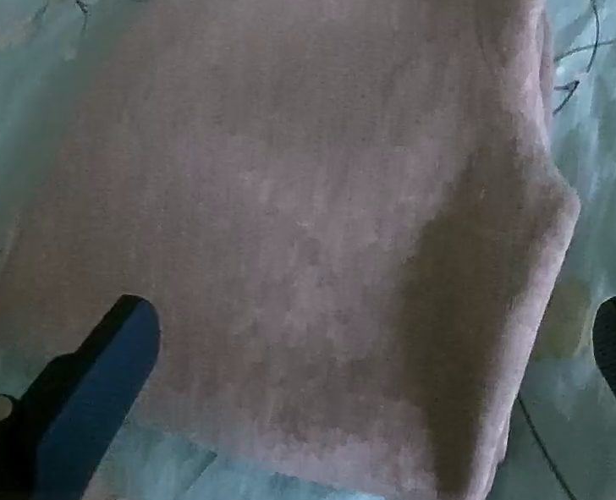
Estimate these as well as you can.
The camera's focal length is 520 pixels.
distance camera to the spot at (x=60, y=417): 7.5 cm
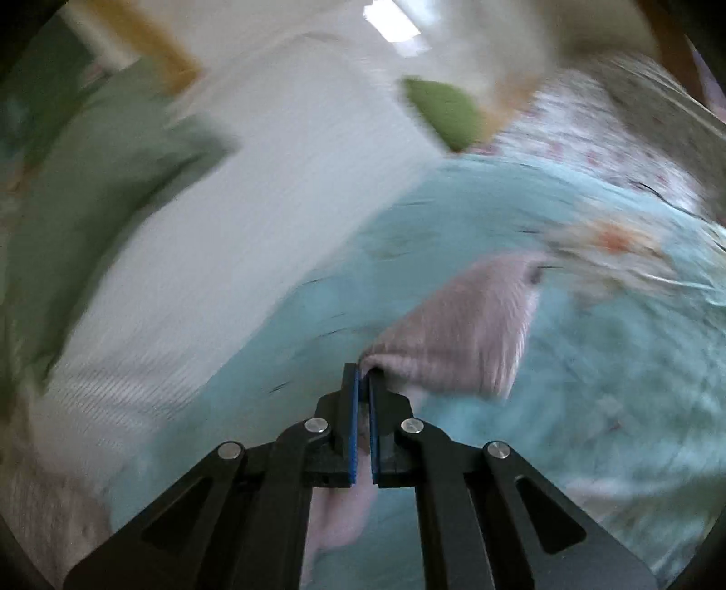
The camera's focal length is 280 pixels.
distance camera to the spot at (x=181, y=321): 35.8 cm
